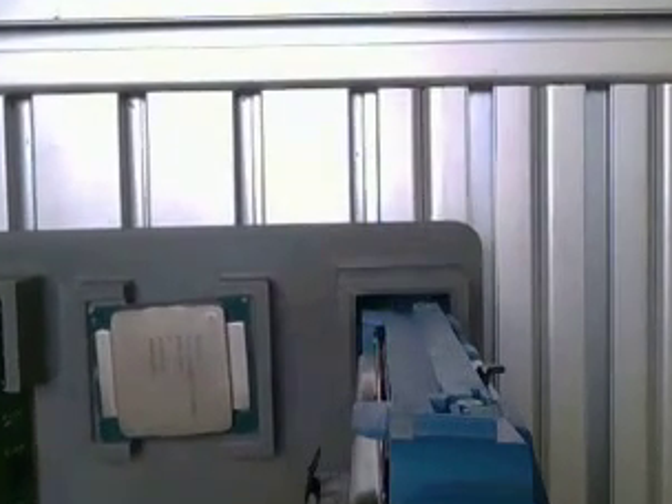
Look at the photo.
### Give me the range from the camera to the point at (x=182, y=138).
0.298 m

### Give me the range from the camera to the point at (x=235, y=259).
0.291 m

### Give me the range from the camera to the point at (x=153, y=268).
0.290 m

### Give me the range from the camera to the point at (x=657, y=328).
0.300 m

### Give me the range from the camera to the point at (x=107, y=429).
0.284 m

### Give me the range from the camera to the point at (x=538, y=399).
0.299 m

